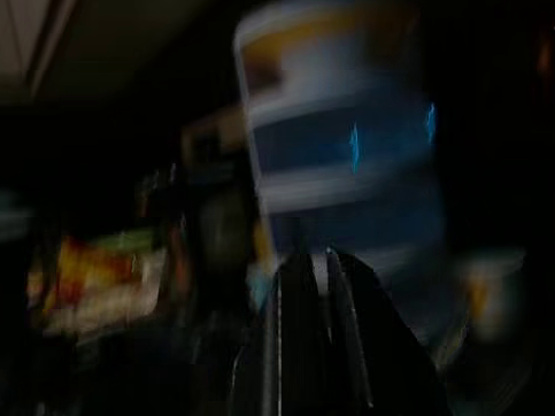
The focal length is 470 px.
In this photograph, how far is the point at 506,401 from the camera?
15.68 inches

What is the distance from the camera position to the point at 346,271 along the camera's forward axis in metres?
0.089

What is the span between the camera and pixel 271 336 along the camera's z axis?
0.076 meters

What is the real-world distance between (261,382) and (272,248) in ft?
1.771

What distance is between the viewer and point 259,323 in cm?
8.2

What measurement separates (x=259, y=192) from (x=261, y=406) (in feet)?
1.736

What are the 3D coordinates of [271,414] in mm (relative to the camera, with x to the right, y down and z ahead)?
(-1, 29, 66)

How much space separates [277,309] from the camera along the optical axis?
8.1cm

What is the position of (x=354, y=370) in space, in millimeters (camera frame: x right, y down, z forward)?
(12, 25, 71)

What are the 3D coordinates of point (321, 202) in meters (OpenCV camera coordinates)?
(0.053, -0.008, 0.553)

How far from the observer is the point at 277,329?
77mm

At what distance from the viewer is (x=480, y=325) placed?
1.735 feet

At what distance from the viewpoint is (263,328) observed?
79 millimetres

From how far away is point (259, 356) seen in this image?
74mm

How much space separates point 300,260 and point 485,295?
49.4 cm
